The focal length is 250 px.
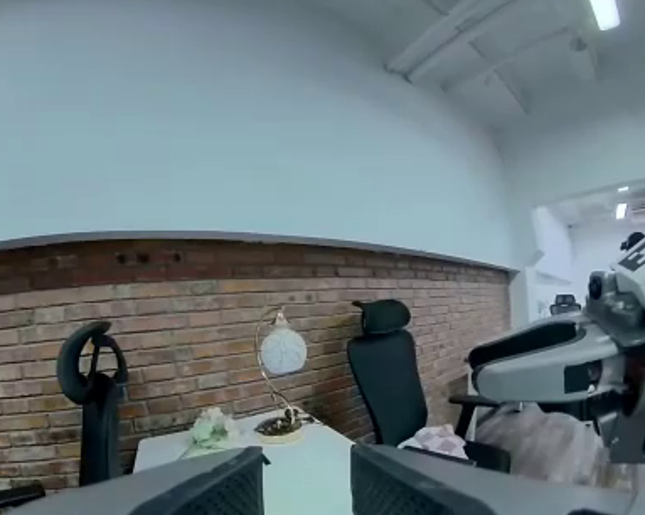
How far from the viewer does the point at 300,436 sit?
61.3 cm

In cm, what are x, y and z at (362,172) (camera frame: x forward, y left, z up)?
(121.0, -18.8, 40.1)

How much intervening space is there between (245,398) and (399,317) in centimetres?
75.2

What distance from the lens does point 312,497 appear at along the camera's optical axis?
34.9cm

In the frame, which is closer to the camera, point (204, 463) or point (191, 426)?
point (204, 463)

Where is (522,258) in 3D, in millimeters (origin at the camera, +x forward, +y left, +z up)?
(2290, -2038, 93)

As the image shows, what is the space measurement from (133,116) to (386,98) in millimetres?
1332

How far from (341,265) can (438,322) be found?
0.84 m

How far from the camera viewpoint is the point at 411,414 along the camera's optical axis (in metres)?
0.94

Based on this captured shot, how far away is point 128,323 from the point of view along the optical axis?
678 millimetres

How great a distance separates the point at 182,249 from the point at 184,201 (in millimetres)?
181

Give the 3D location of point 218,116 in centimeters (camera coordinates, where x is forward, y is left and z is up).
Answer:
(87.8, 36.6, 53.2)

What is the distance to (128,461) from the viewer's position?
0.53 meters

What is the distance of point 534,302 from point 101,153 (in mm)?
3469

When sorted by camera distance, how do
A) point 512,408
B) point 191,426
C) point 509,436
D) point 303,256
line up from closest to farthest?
point 191,426 → point 303,256 → point 509,436 → point 512,408

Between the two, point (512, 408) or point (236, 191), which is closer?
point (236, 191)

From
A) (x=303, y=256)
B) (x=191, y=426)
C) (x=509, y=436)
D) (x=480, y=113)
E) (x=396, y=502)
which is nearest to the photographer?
(x=396, y=502)

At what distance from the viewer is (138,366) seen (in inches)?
25.88

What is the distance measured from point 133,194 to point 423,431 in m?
1.44

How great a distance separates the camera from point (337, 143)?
116.2cm

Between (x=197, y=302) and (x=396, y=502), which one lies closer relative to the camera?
(x=396, y=502)

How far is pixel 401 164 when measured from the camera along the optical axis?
4.593ft

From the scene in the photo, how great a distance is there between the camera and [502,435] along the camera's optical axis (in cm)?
151.0
